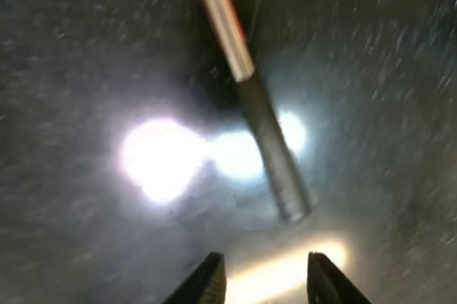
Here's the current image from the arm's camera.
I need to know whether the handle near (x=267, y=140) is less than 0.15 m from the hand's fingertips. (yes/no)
Yes
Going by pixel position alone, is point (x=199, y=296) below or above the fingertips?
Below
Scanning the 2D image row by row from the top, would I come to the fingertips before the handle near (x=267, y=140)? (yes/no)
No
